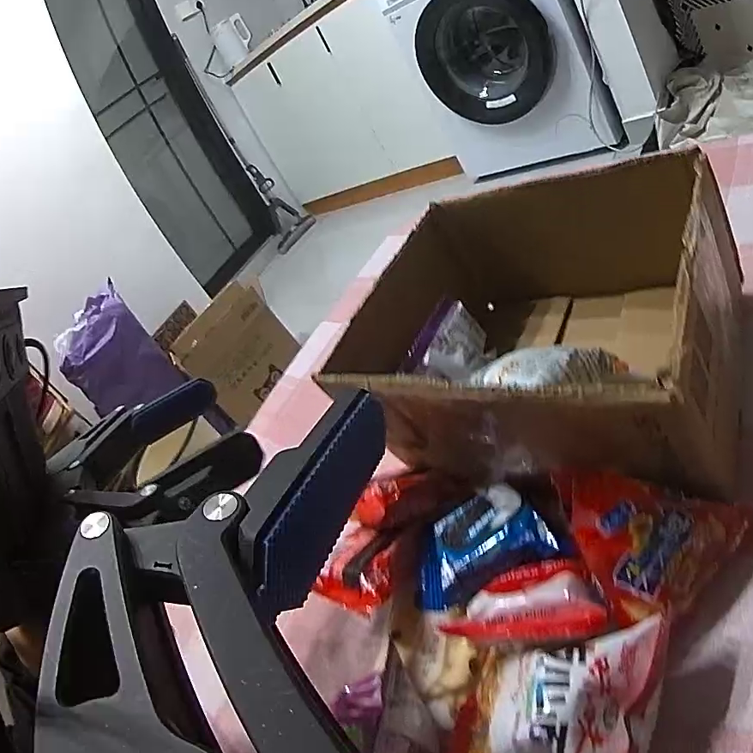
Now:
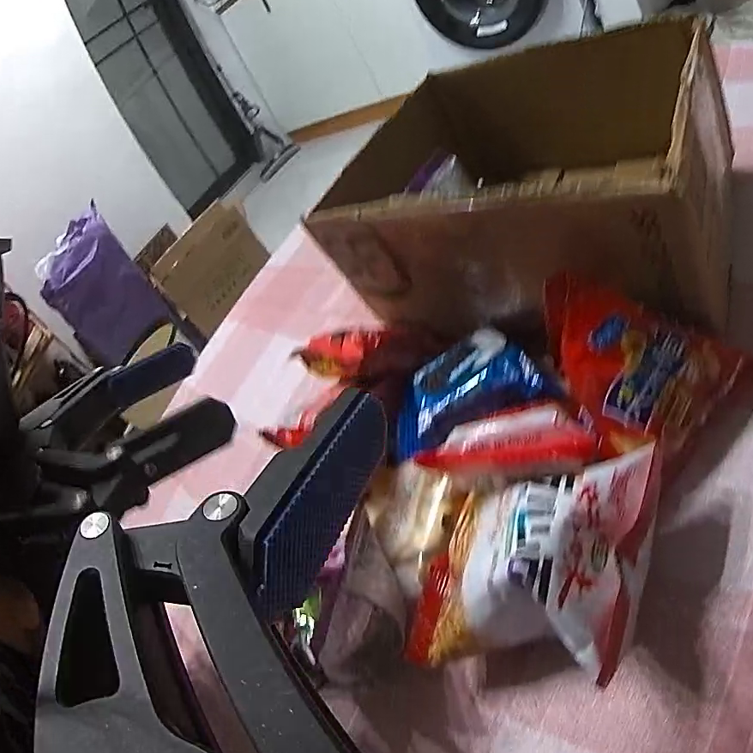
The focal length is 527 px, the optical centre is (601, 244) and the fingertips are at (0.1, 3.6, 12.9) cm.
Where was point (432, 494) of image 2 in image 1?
[458, 641]
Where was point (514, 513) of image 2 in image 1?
[532, 681]
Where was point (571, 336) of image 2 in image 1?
[581, 518]
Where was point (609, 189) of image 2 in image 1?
[610, 396]
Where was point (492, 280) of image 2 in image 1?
[504, 446]
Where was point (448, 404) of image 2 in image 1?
[469, 562]
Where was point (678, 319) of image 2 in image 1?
[684, 491]
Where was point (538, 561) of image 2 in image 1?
[555, 727]
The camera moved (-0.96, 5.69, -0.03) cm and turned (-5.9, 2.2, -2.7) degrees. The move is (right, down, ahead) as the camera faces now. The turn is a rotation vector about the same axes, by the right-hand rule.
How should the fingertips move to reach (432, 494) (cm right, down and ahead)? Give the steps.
Match in image 1: (458, 641)
Lens distortion: too large to triangulate
Depth by eye ≈ 22.5 cm
Right of the camera ≈ -8.2 cm
Down from the camera ≈ 12.1 cm
Offset = (right, down, depth) - fingertips = (-8.2, 12.1, 22.5) - (0.1, 3.6, 12.9) = (-8.3, 8.5, 9.6) cm
Between the fingers? no
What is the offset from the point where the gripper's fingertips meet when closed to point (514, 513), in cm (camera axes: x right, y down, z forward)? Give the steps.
Match in image 1: (532, 681)
Lens distortion: too large to triangulate
Depth by eye ≈ 16.2 cm
Right of the camera ≈ -3.0 cm
Down from the camera ≈ 9.2 cm
Offset = (right, down, depth) - fingertips = (-3.0, 9.2, 16.2) - (0.1, 3.6, 12.9) = (-3.1, 5.6, 3.3) cm
Between the fingers? no
